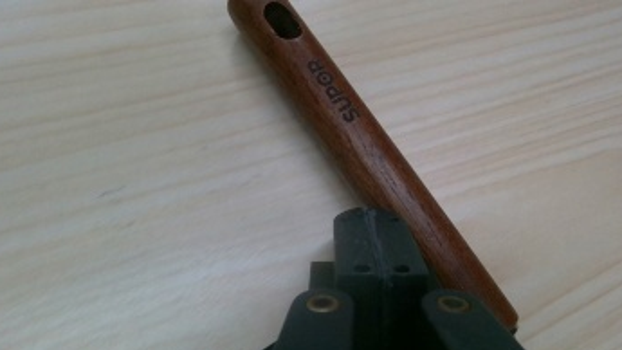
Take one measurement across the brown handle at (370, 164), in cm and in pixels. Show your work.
Real span ~ 1.4 cm
Edges: (348, 181), (395, 147)
Apparent span = sqrt((395 - 348)**2 + (181 - 147)**2) = 58 px
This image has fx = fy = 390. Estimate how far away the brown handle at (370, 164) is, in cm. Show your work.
Depth = focal length * real span / apparent span = 390 * 1.4 / 58 = 9.4 cm
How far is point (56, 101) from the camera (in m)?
0.119
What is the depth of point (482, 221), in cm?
12.5
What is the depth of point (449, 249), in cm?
8.9
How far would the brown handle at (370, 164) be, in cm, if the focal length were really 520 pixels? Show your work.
Depth = focal length * real span / apparent span = 520 * 1.4 / 58 = 12.6 cm
